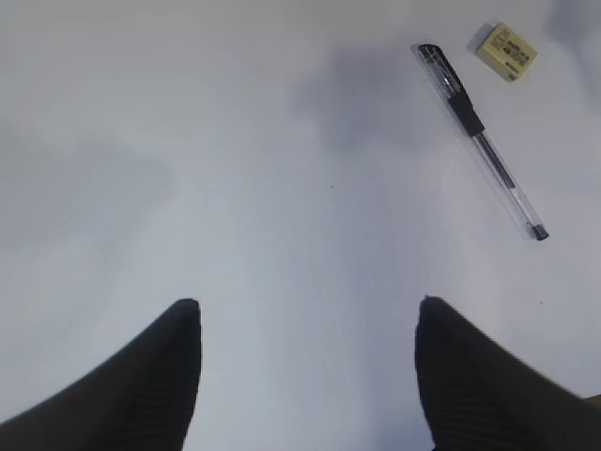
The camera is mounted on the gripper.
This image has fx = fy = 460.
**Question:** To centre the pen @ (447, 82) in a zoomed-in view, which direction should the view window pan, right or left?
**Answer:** right

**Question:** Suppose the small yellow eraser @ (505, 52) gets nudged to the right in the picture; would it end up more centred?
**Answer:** no

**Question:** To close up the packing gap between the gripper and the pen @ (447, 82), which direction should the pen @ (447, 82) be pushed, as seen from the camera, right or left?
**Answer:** left

